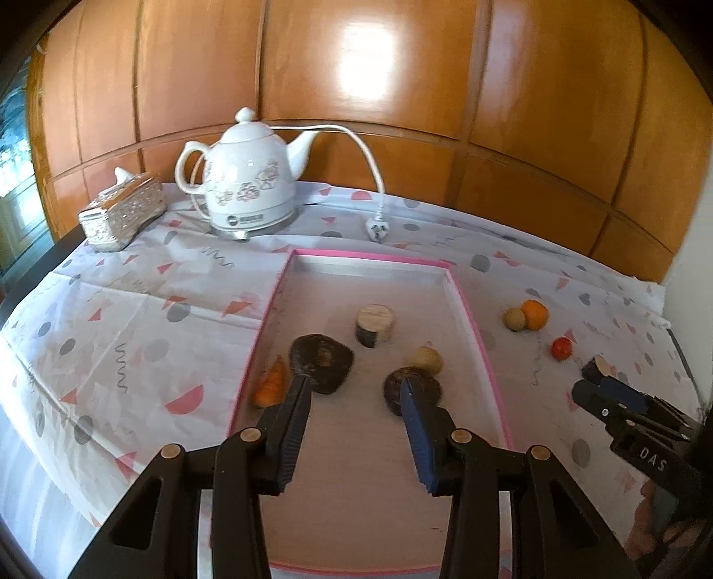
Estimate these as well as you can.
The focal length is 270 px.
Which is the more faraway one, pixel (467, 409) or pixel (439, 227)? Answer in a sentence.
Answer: The farther one is pixel (439, 227).
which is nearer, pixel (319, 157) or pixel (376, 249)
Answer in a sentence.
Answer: That's pixel (376, 249).
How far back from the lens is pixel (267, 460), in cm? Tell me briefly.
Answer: Somewhere near 6.7 cm.
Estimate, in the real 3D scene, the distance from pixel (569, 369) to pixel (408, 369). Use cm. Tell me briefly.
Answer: About 22.4 cm.
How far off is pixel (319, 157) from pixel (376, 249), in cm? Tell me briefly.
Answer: 25.5 cm or so.
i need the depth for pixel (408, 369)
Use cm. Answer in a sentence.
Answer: The camera is 20.1 cm from pixel (408, 369).
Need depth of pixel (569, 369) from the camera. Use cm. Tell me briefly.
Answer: Depth: 24.7 cm.
